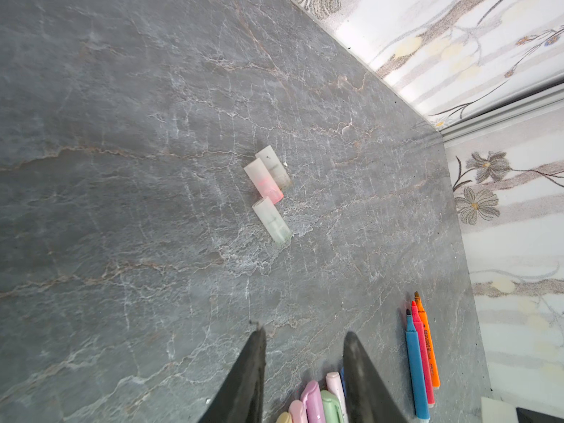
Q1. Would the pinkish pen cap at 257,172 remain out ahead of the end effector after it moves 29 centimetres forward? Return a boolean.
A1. False

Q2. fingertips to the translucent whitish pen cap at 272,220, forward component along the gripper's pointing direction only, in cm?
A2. 9.9 centimetres forward.

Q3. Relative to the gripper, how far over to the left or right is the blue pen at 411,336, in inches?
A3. From here, 5.5 inches to the right.

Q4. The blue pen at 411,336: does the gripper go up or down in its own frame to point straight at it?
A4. Shift down.

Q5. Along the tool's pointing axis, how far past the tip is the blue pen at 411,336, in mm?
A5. Roughly 142 millimetres ahead of the tips.

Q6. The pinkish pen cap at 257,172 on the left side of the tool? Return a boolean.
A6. True

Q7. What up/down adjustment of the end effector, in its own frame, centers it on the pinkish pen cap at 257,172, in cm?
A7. Shift 2.4 centimetres up.

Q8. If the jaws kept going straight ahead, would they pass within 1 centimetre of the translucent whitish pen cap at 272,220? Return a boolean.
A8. False

